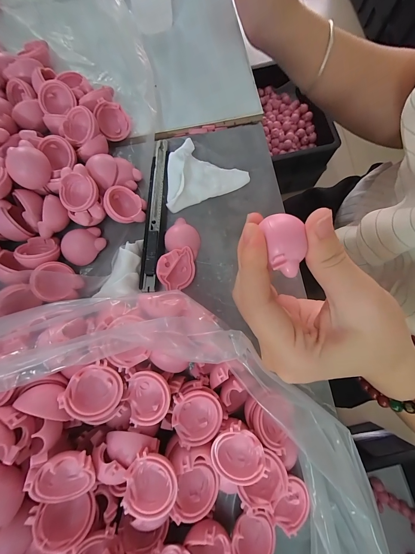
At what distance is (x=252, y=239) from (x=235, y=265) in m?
0.078

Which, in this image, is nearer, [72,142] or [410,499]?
[72,142]

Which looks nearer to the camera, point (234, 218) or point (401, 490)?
point (234, 218)

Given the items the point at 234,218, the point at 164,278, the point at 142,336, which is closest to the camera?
the point at 142,336

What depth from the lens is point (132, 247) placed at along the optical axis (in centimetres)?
18.8

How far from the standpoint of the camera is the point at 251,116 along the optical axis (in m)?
0.230

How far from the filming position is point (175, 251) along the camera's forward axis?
187 millimetres

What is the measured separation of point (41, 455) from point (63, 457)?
0.035ft

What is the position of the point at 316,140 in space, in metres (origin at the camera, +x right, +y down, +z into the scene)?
(0.408, -0.512, 0.932)

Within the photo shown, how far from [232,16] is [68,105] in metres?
0.190

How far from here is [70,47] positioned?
0.246 meters

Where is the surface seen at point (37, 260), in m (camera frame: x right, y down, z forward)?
(-0.123, -0.012, 0.181)

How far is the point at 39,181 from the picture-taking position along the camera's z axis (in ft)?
0.619

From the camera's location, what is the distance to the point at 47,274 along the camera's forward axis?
18.0 centimetres

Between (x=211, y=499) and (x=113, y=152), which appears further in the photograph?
(x=113, y=152)

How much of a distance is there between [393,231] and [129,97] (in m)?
0.257

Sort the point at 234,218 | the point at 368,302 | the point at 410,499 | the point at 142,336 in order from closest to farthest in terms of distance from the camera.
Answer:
the point at 368,302 < the point at 142,336 < the point at 234,218 < the point at 410,499

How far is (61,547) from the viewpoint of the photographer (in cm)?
12.7

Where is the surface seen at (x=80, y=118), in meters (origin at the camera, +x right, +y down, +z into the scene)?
(-0.103, -0.129, 0.203)

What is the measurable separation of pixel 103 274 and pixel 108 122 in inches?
5.39

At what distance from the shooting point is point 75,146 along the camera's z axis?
0.662 feet

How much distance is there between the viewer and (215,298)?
0.640 ft

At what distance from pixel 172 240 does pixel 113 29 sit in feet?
0.671
